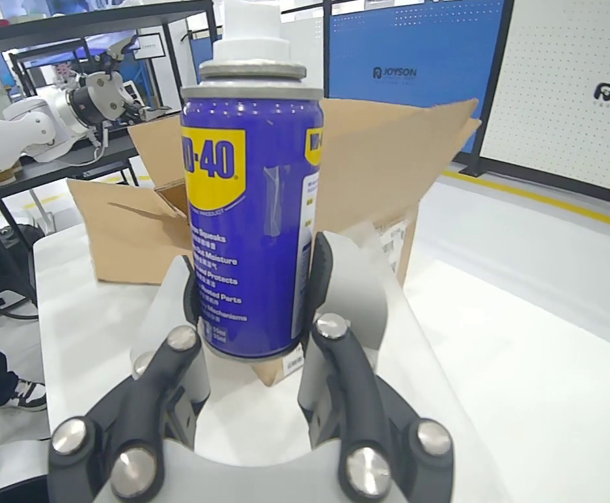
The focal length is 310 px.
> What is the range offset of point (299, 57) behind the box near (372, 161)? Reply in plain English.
Depth-wise, point (299, 57) exceeds the box near (372, 161) by 261.8 cm.
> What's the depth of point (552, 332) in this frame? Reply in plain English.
Along the camera's viewing axis, point (552, 332) is 41.7 cm out.
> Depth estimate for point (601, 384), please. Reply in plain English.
Point (601, 384) sits 35.8 cm from the camera.
